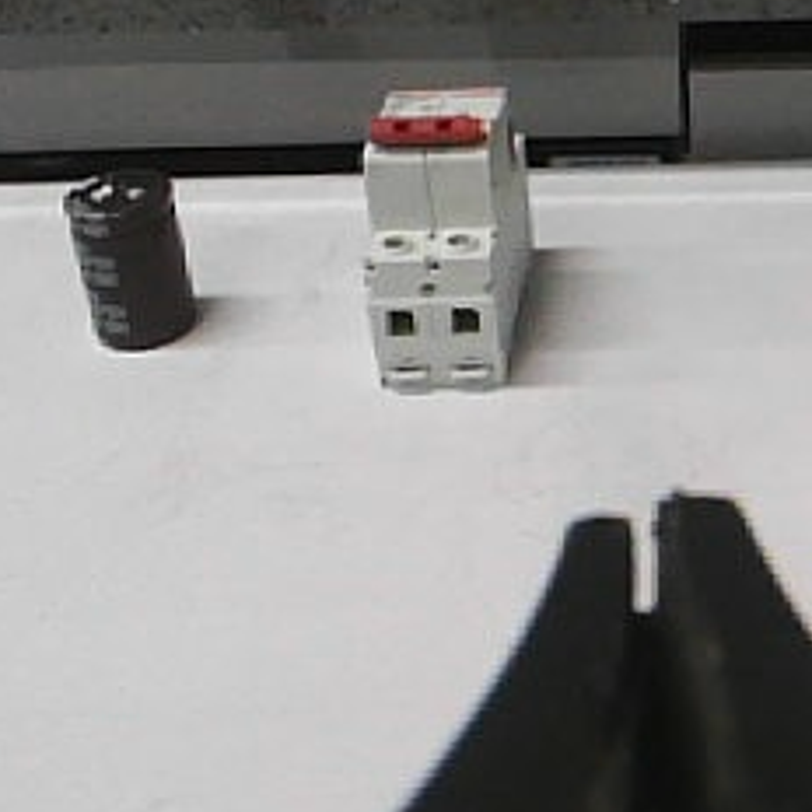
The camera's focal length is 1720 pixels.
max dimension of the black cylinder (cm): 5.3
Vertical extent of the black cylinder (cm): 4.6
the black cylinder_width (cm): 2.7
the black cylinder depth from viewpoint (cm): 49.0
